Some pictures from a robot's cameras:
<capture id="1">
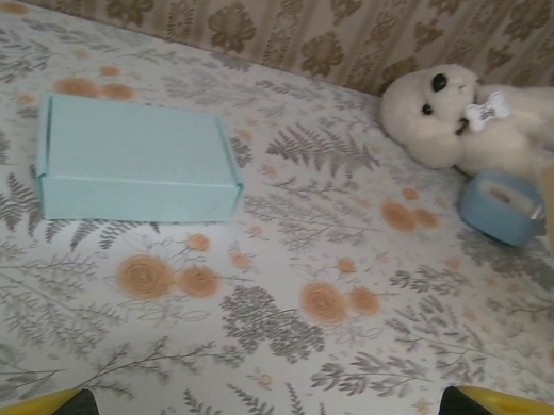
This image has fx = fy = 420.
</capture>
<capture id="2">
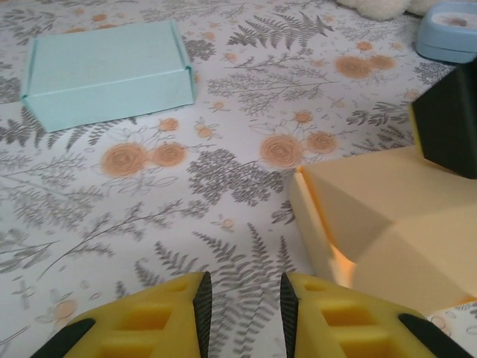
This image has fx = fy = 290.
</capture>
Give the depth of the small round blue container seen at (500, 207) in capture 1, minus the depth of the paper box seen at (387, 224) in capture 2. 34.1 cm.
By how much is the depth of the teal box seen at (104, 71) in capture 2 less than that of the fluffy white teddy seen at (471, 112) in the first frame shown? 22.9 cm.
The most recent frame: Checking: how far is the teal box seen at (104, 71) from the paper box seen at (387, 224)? 27.3 cm.
